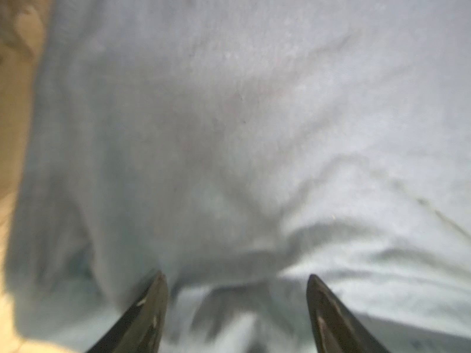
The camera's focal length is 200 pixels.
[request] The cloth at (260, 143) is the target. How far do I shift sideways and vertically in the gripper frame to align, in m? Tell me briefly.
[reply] It's 0.014 meters right and 0.053 meters up.
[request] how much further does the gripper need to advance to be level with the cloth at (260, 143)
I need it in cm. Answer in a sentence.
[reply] The forward distance from the fingertips along the gripper's axis to the cloth at (260, 143) is 3.7 centimeters.
